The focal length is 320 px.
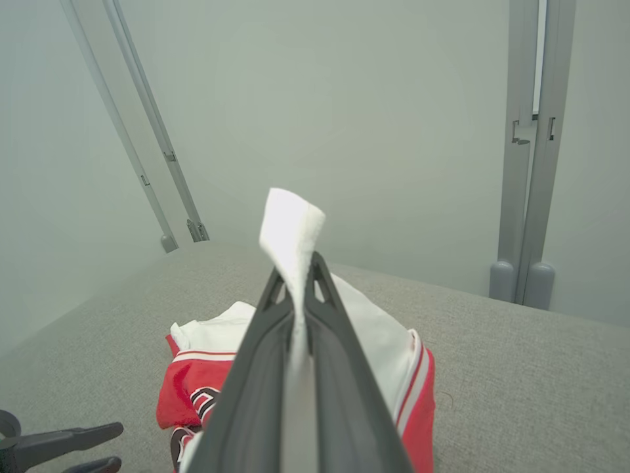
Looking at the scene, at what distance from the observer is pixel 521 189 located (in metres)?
0.52

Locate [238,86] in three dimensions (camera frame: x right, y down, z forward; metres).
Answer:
(-0.171, -0.336, 0.705)

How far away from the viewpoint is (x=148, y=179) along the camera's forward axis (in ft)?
2.97

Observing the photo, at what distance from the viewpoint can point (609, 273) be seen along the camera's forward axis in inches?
20.29

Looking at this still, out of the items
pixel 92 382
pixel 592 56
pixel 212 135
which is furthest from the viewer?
pixel 212 135

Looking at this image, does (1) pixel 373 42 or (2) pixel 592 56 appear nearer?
(2) pixel 592 56

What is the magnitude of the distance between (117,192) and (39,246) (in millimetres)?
228

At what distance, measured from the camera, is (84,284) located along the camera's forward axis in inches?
30.19

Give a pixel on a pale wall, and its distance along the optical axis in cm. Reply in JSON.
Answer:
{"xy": [329, 98], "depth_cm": 60.8}

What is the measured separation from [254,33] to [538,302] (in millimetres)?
731

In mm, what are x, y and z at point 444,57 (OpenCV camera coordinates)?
(191, -265, 485)

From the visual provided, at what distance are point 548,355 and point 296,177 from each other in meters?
0.57

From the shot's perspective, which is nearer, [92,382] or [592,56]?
[92,382]

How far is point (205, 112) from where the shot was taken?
2.613 feet

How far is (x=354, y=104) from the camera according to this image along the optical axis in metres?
0.59

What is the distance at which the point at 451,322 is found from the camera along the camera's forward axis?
1.070 feet

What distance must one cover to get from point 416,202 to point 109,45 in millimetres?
887

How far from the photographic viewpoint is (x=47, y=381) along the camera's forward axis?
1.143 feet
